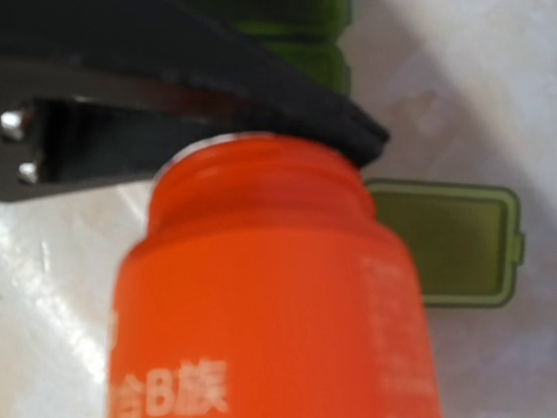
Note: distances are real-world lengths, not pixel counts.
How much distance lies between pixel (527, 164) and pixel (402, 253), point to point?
7.6 cm
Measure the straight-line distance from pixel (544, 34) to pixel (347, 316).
11.2 cm
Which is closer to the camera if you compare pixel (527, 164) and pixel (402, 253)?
pixel (402, 253)
